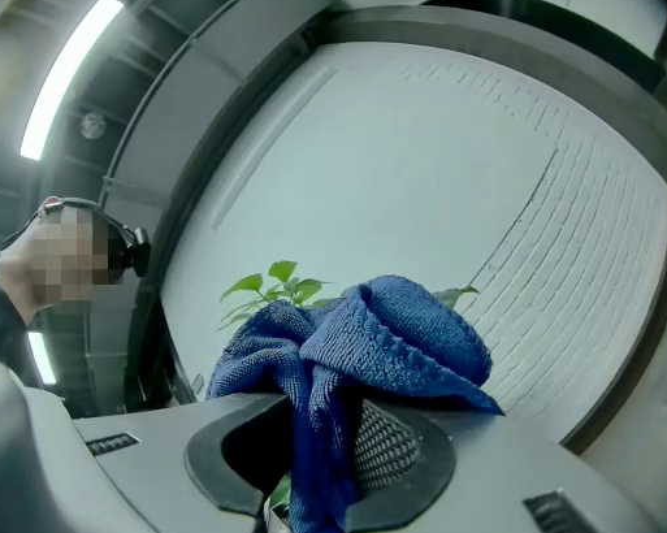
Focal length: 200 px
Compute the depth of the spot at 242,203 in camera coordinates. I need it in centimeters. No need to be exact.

About 149 cm.

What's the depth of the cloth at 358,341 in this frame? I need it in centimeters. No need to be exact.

About 8 cm.

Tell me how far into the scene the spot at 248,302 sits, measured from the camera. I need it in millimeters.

About 1261 mm.

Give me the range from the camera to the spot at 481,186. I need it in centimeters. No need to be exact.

About 76 cm.

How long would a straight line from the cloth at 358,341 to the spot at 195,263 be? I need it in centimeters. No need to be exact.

About 215 cm.

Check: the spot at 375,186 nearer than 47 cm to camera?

No.

